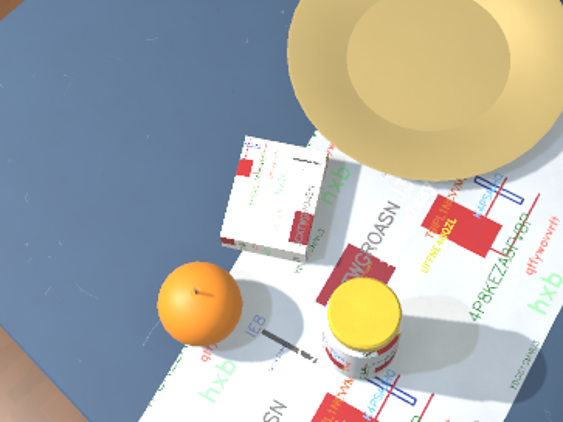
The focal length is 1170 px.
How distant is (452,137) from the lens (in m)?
1.029

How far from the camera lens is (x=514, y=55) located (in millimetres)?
1058

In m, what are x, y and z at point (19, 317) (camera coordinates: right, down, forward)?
(-0.224, 0.091, 0.988)

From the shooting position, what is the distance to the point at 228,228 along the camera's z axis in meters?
0.983

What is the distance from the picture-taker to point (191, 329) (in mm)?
926

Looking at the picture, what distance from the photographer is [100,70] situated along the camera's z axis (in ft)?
3.510

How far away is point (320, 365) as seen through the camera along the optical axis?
96.7 cm

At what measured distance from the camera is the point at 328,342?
91.2 cm

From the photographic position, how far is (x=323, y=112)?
3.382 ft

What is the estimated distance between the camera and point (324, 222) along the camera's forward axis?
1011 millimetres
